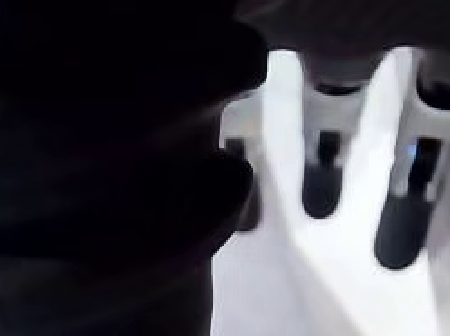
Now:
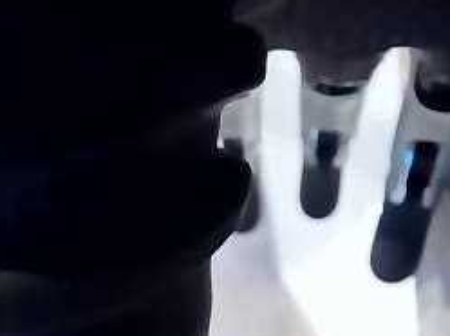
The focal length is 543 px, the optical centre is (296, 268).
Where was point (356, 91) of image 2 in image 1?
on the gripper
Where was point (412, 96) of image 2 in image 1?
on the gripper
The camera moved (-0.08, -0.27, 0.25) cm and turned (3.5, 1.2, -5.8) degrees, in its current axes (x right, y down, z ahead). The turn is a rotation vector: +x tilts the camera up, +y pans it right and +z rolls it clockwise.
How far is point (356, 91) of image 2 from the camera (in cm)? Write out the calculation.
Match in image 1: it moves with the camera, so can't triangulate
Depth ~ 13.2 cm
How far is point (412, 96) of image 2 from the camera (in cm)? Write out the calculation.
Match in image 1: it moves with the camera, so can't triangulate
Depth ~ 11.8 cm
